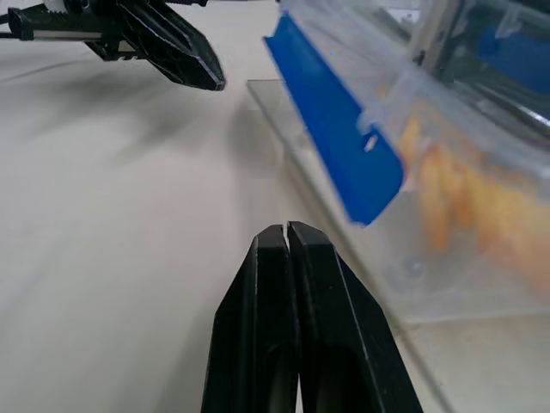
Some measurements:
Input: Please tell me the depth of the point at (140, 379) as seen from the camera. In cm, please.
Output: 12.5 cm.
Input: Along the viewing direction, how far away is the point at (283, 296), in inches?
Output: Depth: 2.5 in.
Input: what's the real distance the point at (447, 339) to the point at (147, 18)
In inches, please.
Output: I'd say 8.8 in.
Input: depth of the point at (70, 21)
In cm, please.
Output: Looks like 19.1 cm.
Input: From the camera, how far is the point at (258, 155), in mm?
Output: Depth: 237 mm.
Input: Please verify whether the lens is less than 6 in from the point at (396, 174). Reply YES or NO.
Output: YES
